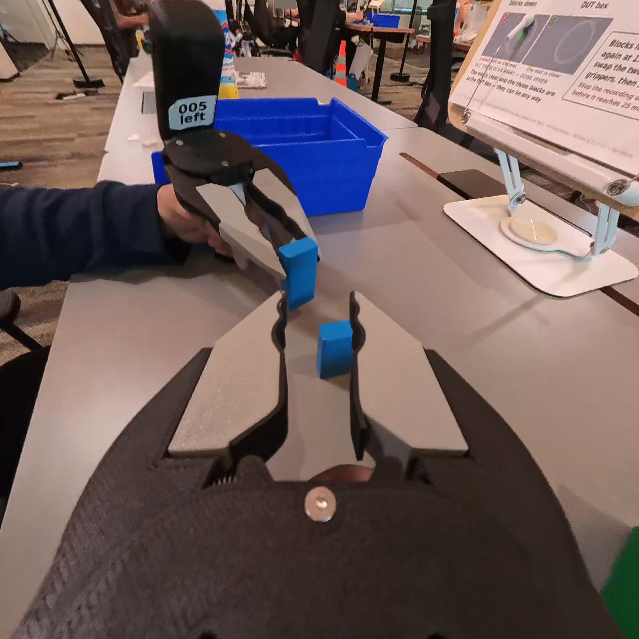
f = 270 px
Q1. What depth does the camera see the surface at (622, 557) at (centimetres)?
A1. 16.2

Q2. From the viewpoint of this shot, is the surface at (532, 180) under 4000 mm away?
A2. Yes.

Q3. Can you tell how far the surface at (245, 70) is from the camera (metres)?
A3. 1.143

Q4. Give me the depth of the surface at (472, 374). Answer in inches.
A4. 9.6

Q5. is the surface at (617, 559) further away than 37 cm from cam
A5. No.

